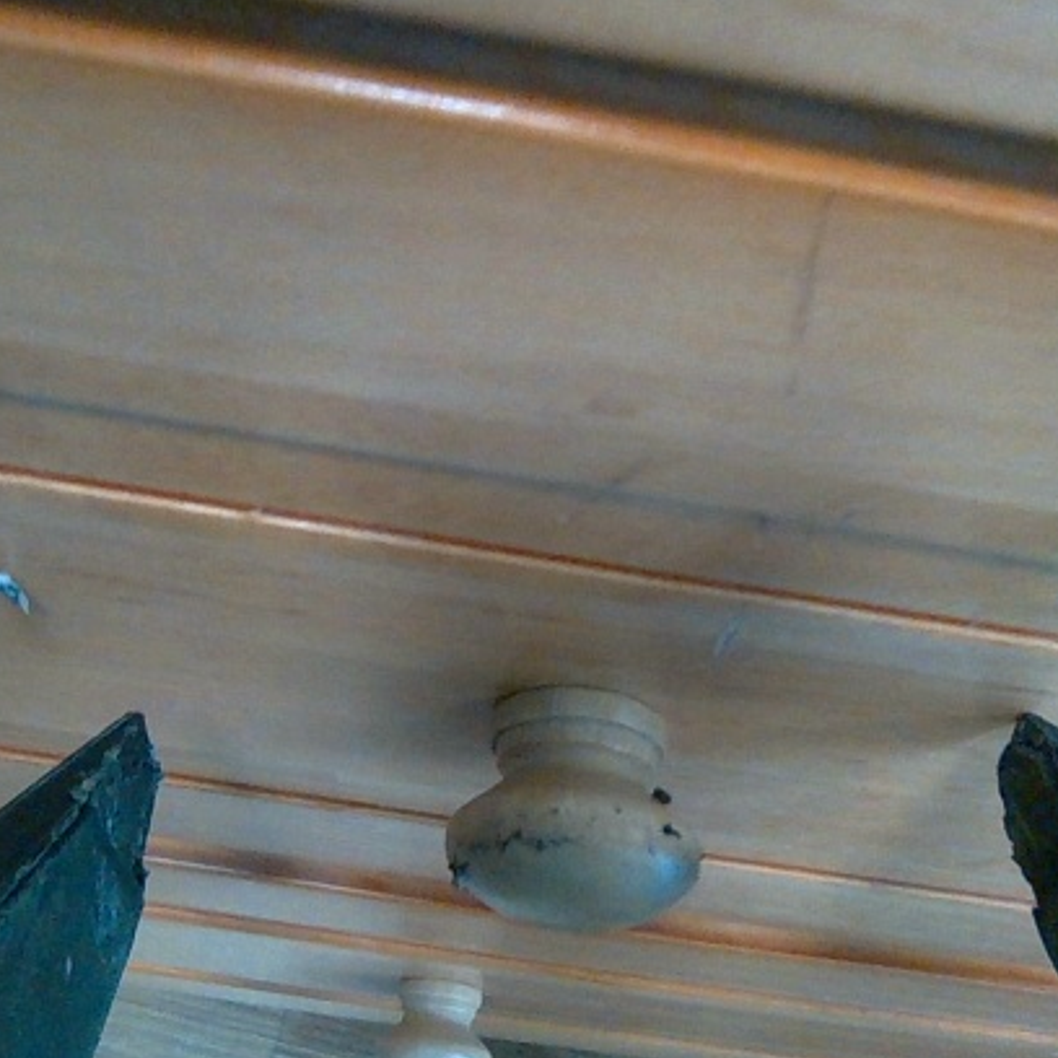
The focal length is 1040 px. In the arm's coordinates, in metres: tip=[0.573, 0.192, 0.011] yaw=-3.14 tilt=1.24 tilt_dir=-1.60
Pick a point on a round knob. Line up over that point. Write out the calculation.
Round knob: pixel (576, 812)
Going straight down, the gripper lands at: (557, 736)
Gap right in the picture ≈ 0.001 m
Gap up in the picture ≈ -0.009 m
Picture right, in the arm's axes = (cos(yaw), sin(yaw)) = (cos(-3.14), sin(-3.14)) = (-1.000, -0.002)
Picture up, in the arm's axes = (-sin(yaw), cos(yaw)) = (0.002, -1.000)
Move = gap right × picture right + gap up × picture up = 0.001 × (-1.000, -0.002) + (-0.009) × (0.002, -1.000) = (-0.001, 0.009) m
Goal = tip + move = (0.573, 0.192) + (-0.001, 0.009) = (0.572, 0.201) m
Distance to move = √((-0.001)² + 0.009²) = 0.009 m
Lined up already (within 0.02 m)? 0.009 < 0.02, so yes
